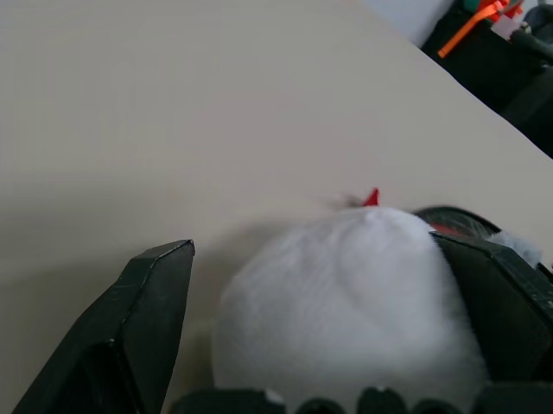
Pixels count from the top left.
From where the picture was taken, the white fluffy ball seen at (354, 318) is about 2.9 in away.
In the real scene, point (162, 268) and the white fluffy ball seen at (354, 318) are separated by 1.8 in, point to point.
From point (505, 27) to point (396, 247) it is 43.9 in.
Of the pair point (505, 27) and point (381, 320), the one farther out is point (505, 27).
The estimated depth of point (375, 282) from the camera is 3.2 in.
